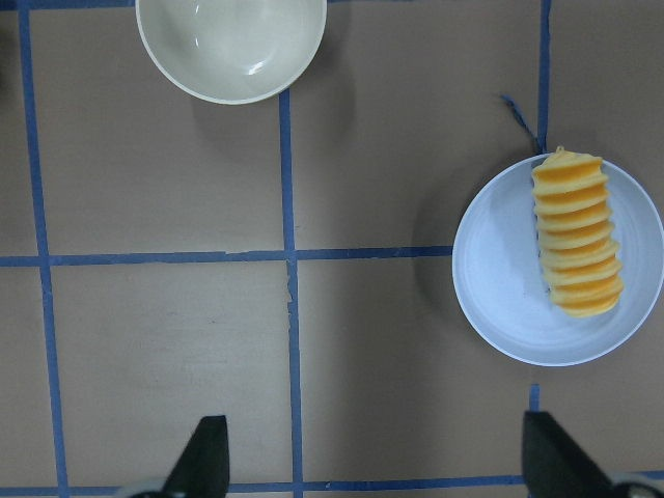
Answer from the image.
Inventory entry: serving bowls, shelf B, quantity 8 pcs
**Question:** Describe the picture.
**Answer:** A gripper's two dark fingers reach in over a tan surface with a grid of blue lines, where a white bowl and a white plate holding a ridged yellow item sit.

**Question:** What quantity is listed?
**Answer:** The listed quantity is 8 pcs.

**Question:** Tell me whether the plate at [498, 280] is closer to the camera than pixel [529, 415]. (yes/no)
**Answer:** no

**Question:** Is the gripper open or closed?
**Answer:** The gripper is open, with its fingers wide apart.

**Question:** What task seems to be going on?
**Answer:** It looks like a tabletop pick-and-place task, perhaps moving the ridged yellow item between the dishes, though the photo alone doesn't confirm it.

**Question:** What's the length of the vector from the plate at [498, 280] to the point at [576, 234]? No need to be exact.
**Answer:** approximately 84 mm

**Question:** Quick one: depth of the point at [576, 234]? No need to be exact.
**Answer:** approximately 416 mm

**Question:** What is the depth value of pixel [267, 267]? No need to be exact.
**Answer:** approximately 468 mm

